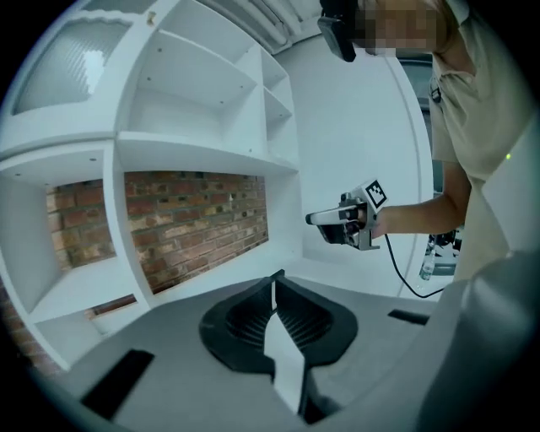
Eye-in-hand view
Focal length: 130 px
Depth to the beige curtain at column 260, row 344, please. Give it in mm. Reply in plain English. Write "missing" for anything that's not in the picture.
missing
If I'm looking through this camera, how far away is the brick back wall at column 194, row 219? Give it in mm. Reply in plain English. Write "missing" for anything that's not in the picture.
The camera sees the brick back wall at column 194, row 219 at a depth of 524 mm.
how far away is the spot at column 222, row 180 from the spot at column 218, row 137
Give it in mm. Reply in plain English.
Measured point to point, the spot at column 218, row 137 and the spot at column 222, row 180 are 221 mm apart.
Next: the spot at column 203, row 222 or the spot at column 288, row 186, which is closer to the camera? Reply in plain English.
Between the spot at column 203, row 222 and the spot at column 288, row 186, the one closer to the camera is the spot at column 203, row 222.
